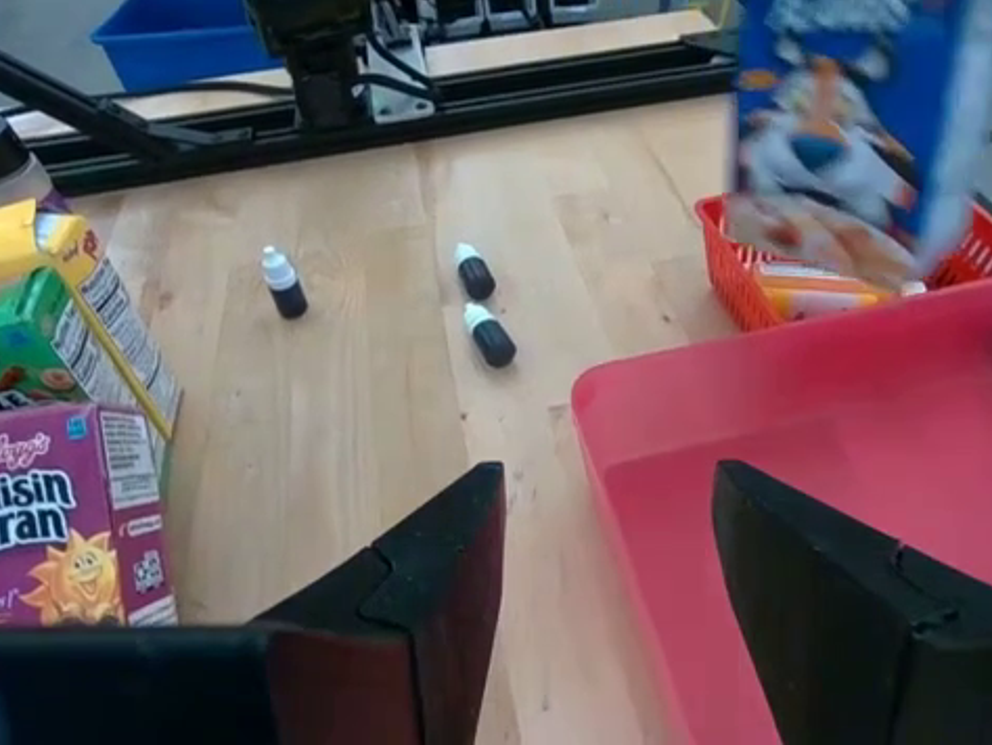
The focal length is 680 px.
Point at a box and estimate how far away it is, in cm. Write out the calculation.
Location: (852, 114)
Opposite edges: (734, 127), (984, 143)
Apparent size = √((984 - 734)² + (143 - 127)²) = 251 px
Physical size ≈ 7.8 cm
Depth = focal length · physical size / apparent size = 680 · 7.8 / 251 = 21.1 cm
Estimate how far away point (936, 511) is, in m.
0.318
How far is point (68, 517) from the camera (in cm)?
25.1
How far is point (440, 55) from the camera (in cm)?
65.8
